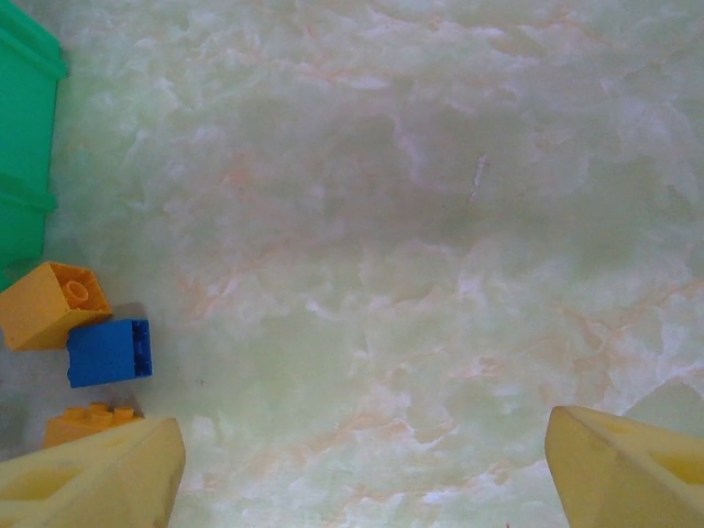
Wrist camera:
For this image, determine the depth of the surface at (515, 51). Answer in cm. 23.1 cm
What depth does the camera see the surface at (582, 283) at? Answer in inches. 8.2 in
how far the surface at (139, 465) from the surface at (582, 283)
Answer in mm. 200 mm
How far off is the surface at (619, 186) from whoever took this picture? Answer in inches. 8.3 in
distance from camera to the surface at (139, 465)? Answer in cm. 7.7 cm
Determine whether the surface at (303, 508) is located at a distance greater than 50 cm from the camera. no
